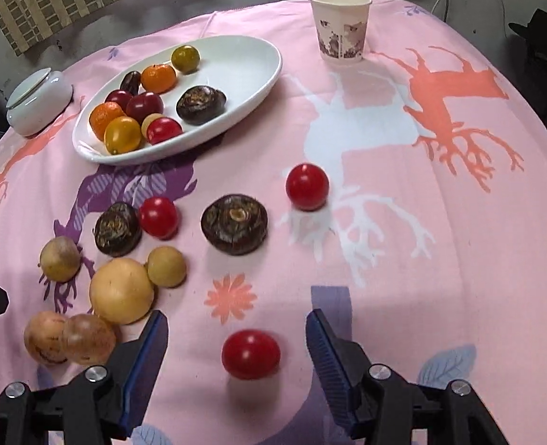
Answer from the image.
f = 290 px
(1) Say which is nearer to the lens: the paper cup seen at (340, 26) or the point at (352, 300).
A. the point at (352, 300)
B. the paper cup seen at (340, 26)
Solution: A. the point at (352, 300)
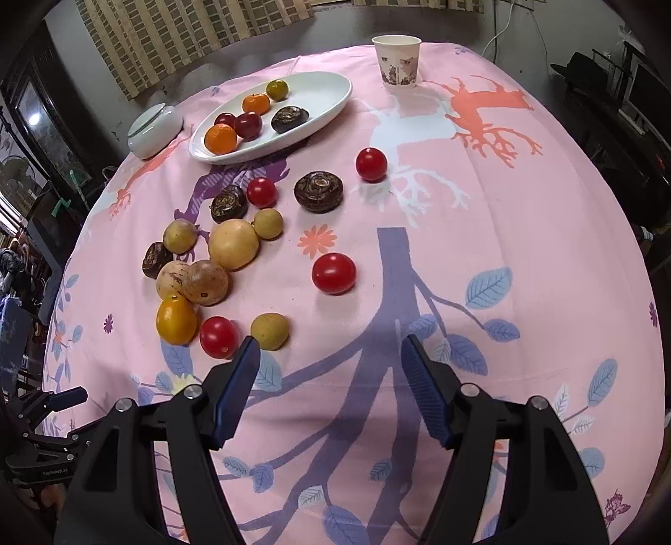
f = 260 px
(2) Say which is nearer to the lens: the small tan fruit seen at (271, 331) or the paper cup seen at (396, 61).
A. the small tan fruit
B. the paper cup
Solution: A. the small tan fruit
